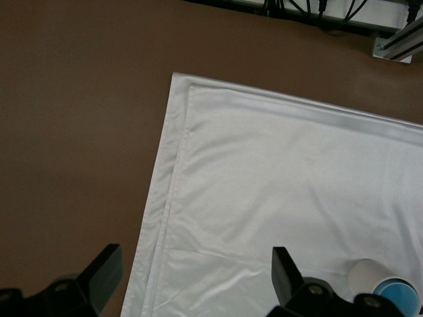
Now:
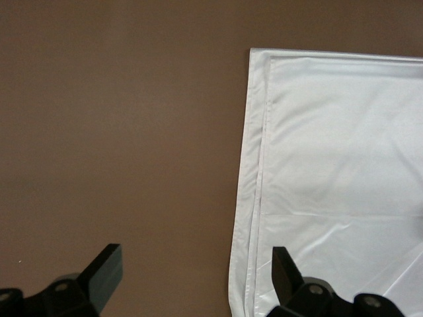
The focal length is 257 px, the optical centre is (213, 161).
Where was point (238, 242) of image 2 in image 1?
[137, 275]
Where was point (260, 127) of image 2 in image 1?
[175, 154]
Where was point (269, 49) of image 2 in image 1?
[192, 75]
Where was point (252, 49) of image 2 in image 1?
[174, 73]
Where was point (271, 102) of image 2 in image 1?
[189, 129]
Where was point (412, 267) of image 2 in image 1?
out of view
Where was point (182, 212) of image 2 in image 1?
[81, 233]
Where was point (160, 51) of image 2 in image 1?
[83, 62]
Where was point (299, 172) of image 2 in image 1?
[210, 207]
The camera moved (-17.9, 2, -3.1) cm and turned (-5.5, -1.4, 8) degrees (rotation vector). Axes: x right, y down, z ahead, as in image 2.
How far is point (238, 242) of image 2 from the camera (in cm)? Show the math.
In image 1: (137, 275)
Lens distortion: small
With the camera's turn undone = (137, 275) rotated by (5.5, 1.4, -8) degrees = (161, 255)
Shift in x = 161 − 238 = -77 px
Pixels from centre = 161 − 213 = -52 px
Depth = (focal length × move right − pixels from centre × move ahead) ÷ shift = (257 × (-17.9) − (-52) × (-3.1)) ÷ (-77) = (-4600.3 − 161.2) ÷ (-77) = -4761.5 ÷ (-77) = 61.8 cm
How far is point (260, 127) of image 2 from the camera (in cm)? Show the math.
In image 1: (175, 154)
Lens distortion: small
With the camera's turn undone = (175, 154) rotated by (5.5, 1.4, -8) degrees = (179, 134)
Shift in x = 179 − 260 = -81 px
Pixels from centre = 179 − 213 = -34 px
Depth = (focal length × move right − pixels from centre × move ahead) ÷ shift = (257 × (-17.9) − (-34) × (-3.1)) ÷ (-81) = (-4600.3 − 105.4) ÷ (-81) = -4705.7 ÷ (-81) = 58.1 cm
